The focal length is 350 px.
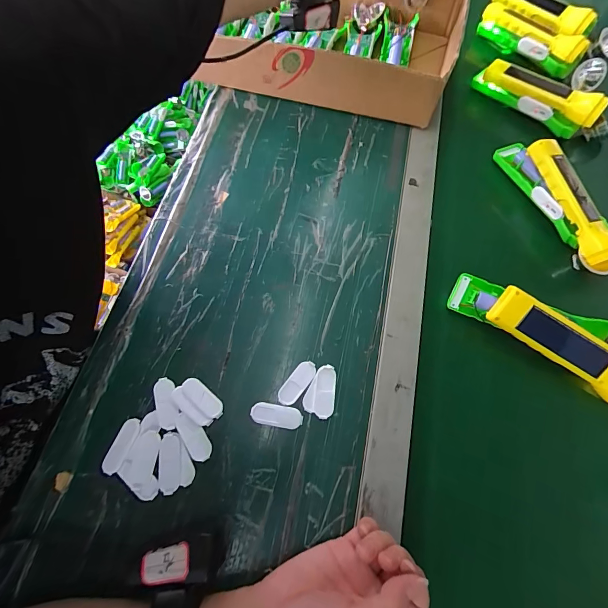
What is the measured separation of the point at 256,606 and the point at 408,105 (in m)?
0.567

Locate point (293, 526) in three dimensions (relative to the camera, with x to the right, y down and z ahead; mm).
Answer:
(-9, 198, 309)

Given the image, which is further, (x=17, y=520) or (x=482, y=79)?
(x=482, y=79)

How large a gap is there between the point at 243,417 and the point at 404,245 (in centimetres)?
27.5

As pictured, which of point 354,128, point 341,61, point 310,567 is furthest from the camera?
point 354,128

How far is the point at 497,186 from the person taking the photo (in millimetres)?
528

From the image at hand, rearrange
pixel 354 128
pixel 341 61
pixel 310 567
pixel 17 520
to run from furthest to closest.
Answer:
pixel 354 128
pixel 341 61
pixel 17 520
pixel 310 567

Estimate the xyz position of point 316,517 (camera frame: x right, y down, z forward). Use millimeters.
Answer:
(11, 191, 310)

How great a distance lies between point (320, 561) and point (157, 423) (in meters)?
0.189

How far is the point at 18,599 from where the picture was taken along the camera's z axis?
0.284 metres

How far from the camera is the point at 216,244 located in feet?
1.394

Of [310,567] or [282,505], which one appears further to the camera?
[282,505]

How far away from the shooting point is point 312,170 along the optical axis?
47.0 cm

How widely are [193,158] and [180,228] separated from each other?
0.382ft

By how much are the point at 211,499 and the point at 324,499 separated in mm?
103

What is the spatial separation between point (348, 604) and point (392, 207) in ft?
1.294

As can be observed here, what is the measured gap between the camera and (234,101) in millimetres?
525

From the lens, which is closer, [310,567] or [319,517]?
[310,567]

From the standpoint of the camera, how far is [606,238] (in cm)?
39.0

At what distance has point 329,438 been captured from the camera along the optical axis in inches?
13.22

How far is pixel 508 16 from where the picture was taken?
55.6 centimetres

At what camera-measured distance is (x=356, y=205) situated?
0.445 m

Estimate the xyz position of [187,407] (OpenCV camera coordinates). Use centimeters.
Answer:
(-11.6, 10.2, 34.3)
